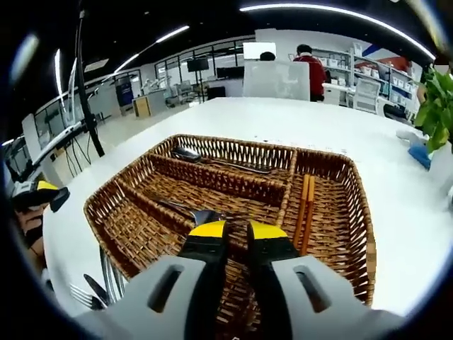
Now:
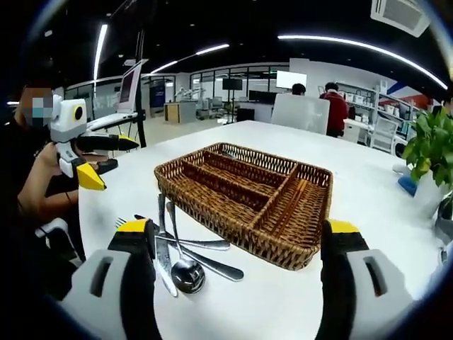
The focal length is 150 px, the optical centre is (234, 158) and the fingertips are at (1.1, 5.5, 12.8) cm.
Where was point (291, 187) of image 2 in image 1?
[293, 194]
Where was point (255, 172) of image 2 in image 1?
[228, 181]
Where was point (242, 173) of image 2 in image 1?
[207, 183]
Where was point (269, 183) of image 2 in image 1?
[254, 197]
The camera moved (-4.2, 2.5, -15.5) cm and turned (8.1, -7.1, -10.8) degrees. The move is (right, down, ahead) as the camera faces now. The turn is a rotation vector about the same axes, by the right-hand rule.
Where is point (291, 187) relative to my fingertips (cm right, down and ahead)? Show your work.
In image 1: (293, 194)
Lens distortion: small
Without the rotation = (293, 194) rotated by (-8.1, 7.1, 10.8) degrees = (308, 234)
Parallax in y = 234 − 187 = 47 px
Pixels from centre = 234 − 158 = 76 px
Depth = (focal length × move down − pixels from centre × move ahead) ÷ parallax = (150 × 2.5 − 76 × (-15.5)) ÷ 47 = (375 − (-1178)) ÷ 47 = 1553 ÷ 47 = 33.0 cm
Right of the camera ≈ 13.5 cm
Down from the camera ≈ 6.8 cm
From the fingertips = (right, down, depth) − fingertips = (13.5, 6.8, 33.0) − (1.1, 5.5, 12.8) = (12.4, 1.3, 20.2) cm
Is that point where the fingertips would close? no
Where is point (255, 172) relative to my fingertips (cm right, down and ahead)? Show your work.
In image 1: (228, 181)
Lens distortion: small
Without the rotation = (228, 181) rotated by (-8.1, 7.1, 10.8) degrees = (240, 203)
Parallax in y = 203 − 172 = 31 px
Pixels from centre = 203 − 158 = 45 px
Depth = (focal length × move down − pixels from centre × move ahead) ÷ parallax = (150 × 2.5 − 45 × (-15.5)) ÷ 31 = (375 − (-697.5)) ÷ 31 = 1072.5 ÷ 31 = 34.6 cm
Right of the camera ≈ 5.0 cm
Down from the camera ≈ 3.2 cm
From the fingertips = (right, down, depth) − fingertips = (5.0, 3.2, 34.6) − (1.1, 5.5, 12.8) = (3.9, -2.3, 21.8) cm
Is that point where the fingertips would close? no
